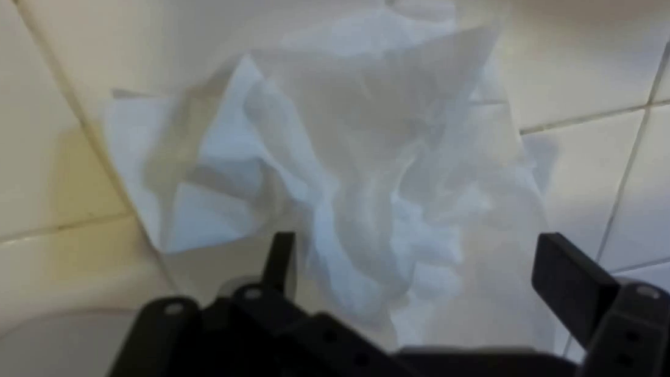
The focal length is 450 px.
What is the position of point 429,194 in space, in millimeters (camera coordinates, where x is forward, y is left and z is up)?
(190, -40, -3)

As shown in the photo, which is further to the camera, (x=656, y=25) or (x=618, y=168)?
(x=618, y=168)

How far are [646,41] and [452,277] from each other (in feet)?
0.398

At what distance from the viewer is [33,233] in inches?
7.24

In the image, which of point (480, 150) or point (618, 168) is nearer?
point (480, 150)

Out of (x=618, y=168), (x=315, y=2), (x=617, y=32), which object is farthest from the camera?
(x=618, y=168)

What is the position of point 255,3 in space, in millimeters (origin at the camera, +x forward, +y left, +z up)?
(144, 25, 59)

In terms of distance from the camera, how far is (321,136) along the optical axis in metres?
0.167

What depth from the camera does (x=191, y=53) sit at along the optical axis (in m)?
0.150

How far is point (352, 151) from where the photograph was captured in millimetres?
174

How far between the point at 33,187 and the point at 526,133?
19.9 cm

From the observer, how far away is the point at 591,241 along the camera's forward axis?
0.240m

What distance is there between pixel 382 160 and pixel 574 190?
104mm

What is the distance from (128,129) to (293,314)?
3.88 inches

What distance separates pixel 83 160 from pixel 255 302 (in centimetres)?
10.1

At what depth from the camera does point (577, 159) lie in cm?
20.4

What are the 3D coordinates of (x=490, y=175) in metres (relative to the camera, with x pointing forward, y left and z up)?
(0.189, -0.065, 0.005)

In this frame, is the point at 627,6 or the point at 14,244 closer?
the point at 627,6

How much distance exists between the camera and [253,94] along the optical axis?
149mm

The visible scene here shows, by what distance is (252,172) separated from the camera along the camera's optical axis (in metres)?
0.149

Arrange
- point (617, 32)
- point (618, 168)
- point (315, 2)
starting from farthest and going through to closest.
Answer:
point (618, 168) > point (617, 32) > point (315, 2)

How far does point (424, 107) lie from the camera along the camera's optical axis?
173 millimetres

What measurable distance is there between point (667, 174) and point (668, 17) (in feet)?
0.278
